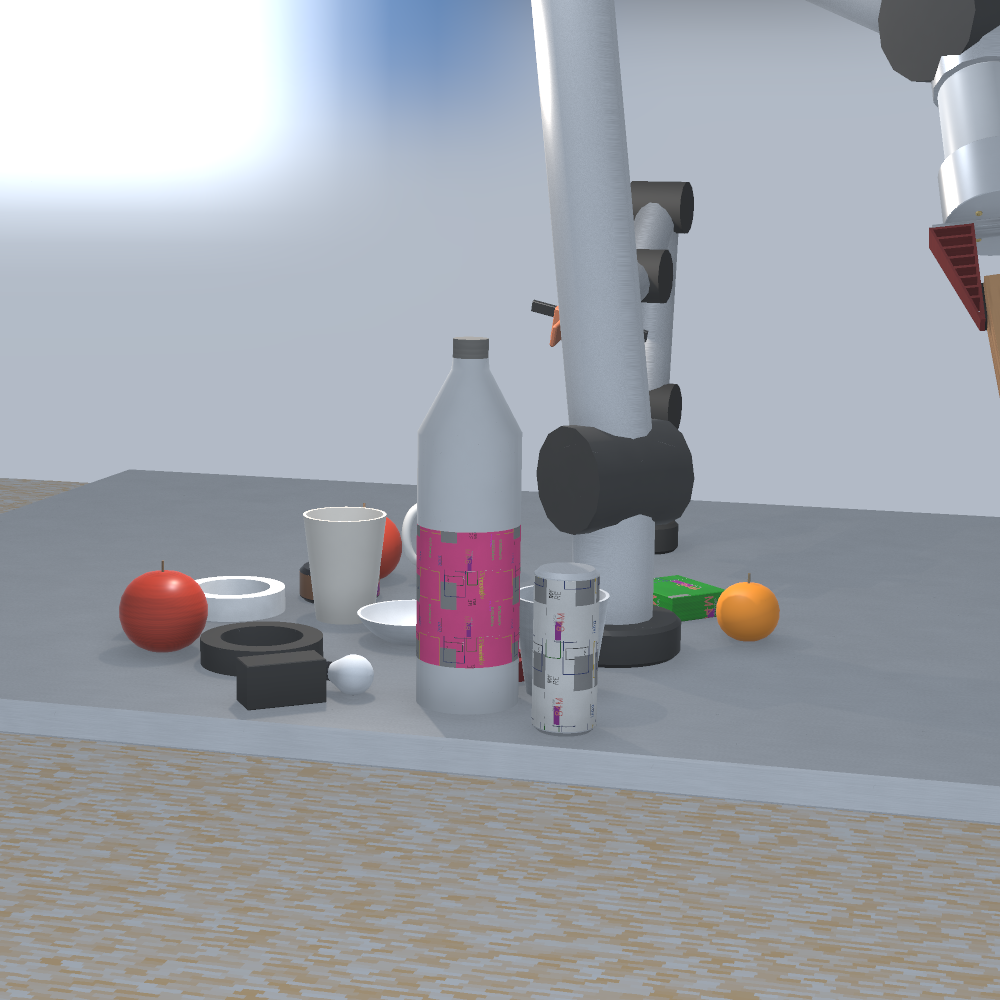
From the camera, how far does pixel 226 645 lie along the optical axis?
1676mm

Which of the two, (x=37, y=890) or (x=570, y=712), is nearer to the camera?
(x=570, y=712)

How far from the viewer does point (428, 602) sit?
1554mm

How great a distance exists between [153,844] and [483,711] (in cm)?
177.4

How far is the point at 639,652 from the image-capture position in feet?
5.598

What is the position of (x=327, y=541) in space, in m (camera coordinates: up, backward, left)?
(-0.041, -1.836, 0.170)

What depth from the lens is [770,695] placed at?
1.626 m

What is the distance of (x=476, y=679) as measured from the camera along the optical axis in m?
1.552

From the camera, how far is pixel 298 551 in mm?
2212

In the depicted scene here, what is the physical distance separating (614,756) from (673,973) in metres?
1.341

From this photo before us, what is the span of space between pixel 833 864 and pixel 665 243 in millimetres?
1387

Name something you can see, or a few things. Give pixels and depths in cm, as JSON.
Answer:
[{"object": "cup", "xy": [344, 560], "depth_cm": 183.9}, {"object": "bottle", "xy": [468, 542], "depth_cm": 153.0}]

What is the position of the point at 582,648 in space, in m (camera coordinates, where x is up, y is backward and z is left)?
(-0.119, -1.485, -0.066)

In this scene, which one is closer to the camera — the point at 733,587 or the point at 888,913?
the point at 733,587

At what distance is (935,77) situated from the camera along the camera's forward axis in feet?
4.661

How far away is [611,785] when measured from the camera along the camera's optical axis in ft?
4.798

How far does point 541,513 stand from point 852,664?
2.647 ft

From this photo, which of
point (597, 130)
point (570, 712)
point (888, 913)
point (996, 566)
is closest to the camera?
point (570, 712)
